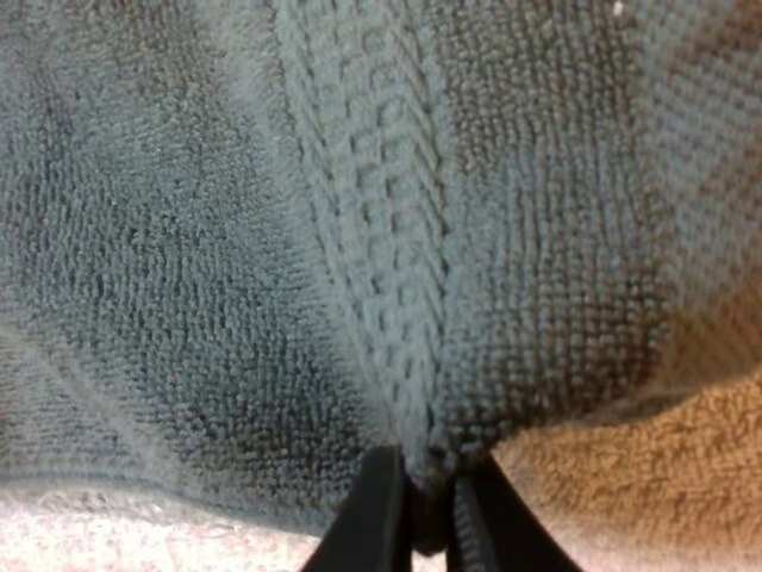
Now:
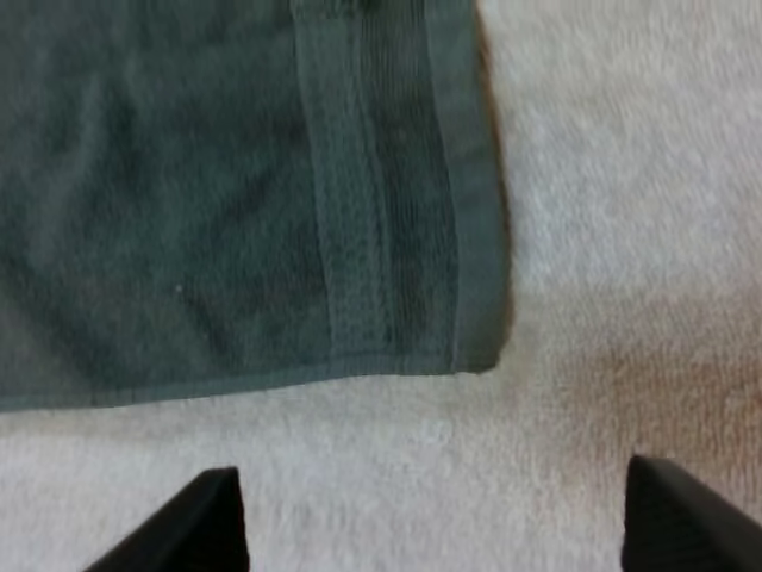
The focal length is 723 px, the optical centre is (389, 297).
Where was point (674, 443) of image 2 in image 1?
out of view
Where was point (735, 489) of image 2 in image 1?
out of view
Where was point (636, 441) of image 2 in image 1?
out of view
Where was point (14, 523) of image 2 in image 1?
out of view
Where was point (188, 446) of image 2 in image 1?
out of view
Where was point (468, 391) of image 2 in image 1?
out of view
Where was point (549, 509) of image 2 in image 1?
out of view
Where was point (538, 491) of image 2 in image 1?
out of view
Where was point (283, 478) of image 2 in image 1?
out of view
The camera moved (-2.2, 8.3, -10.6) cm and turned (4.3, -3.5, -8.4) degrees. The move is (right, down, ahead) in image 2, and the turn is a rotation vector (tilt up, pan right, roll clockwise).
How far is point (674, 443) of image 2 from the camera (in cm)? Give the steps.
Same point in image 1: out of view, so can't triangulate
Depth by eye ≈ 24.0 cm
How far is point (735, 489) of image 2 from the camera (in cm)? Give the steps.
Same point in image 1: out of view, so can't triangulate
Depth by eye ≈ 23.6 cm
